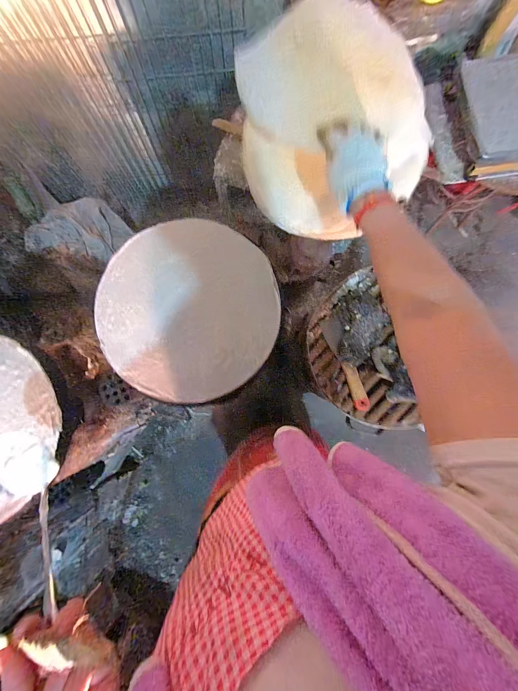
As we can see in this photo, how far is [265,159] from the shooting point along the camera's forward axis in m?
0.52

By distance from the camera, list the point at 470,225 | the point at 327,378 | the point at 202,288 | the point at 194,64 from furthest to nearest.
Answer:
the point at 470,225 > the point at 194,64 > the point at 327,378 > the point at 202,288

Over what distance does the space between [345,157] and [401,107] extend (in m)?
0.24

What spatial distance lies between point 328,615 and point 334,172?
49.2 centimetres

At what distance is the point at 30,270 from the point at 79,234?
1.122 ft

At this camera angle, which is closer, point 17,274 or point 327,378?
point 327,378

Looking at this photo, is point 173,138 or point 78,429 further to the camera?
point 173,138

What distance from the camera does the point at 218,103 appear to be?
1.03m

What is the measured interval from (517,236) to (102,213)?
7.553 feet

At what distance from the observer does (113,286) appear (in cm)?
53.2

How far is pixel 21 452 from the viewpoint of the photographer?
1.231 ft

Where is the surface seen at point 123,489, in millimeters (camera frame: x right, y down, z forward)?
(-634, 674, 1197)

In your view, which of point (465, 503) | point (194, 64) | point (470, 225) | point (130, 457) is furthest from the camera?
point (470, 225)

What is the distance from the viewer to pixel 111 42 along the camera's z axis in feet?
2.70

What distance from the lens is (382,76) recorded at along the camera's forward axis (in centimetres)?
46.6

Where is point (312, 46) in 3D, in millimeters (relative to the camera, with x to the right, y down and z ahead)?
(97, -543, 465)

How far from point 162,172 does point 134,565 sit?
6.363ft

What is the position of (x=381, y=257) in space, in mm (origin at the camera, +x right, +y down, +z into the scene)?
(167, -119, 347)

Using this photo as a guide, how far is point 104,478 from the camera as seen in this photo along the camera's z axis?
40.67 inches

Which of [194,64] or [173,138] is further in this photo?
[173,138]

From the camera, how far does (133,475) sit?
1.29 metres

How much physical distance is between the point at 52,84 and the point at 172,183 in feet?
1.69

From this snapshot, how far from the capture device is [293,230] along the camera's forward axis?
1.876 feet
